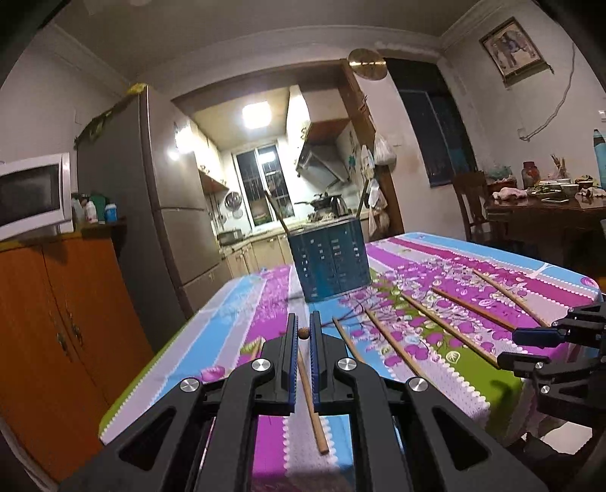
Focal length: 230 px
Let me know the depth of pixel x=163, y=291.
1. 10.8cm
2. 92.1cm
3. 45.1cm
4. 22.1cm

2

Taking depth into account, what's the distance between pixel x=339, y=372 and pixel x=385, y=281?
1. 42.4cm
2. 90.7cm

1

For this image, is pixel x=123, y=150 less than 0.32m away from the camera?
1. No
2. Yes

1

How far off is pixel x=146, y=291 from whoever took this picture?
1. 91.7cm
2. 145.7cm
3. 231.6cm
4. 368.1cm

1

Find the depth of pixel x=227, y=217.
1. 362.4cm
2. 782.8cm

1

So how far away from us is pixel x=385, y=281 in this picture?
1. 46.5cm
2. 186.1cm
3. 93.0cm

1

